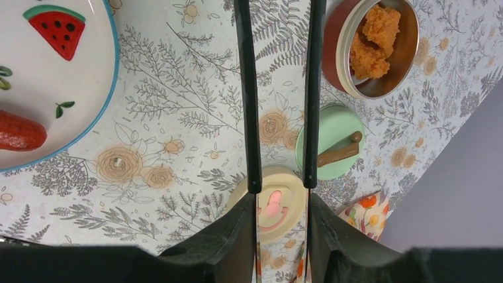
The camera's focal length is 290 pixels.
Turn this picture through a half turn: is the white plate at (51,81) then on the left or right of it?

right

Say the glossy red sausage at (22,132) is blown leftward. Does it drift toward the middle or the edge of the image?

the edge

